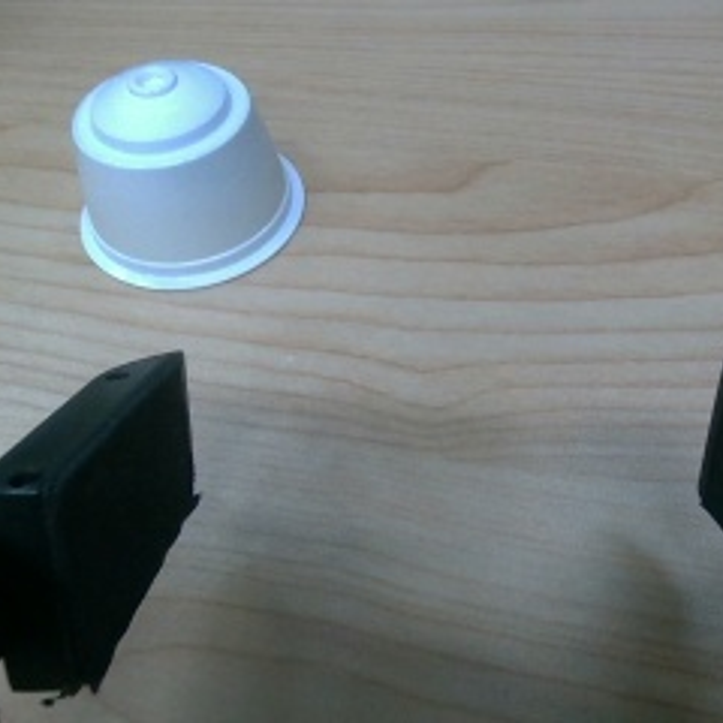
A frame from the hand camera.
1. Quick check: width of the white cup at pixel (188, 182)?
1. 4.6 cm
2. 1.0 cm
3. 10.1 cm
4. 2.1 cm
1. 4.6 cm
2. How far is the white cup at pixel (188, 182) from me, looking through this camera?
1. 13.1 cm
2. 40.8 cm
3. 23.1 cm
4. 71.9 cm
1. 13.1 cm
